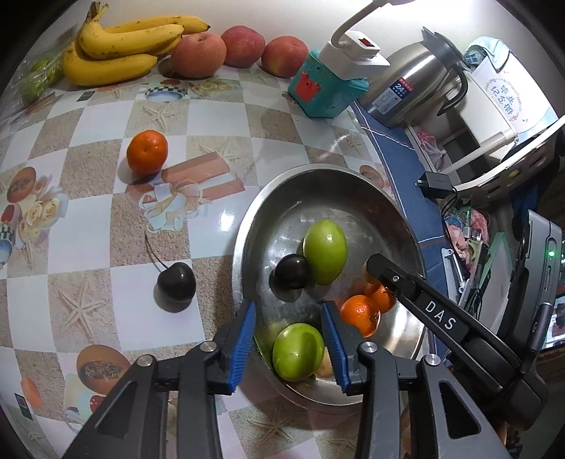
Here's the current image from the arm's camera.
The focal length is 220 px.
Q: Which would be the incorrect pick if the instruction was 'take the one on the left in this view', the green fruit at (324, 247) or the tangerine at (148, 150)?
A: the green fruit
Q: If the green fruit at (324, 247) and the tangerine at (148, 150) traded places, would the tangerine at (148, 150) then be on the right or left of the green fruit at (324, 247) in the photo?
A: right
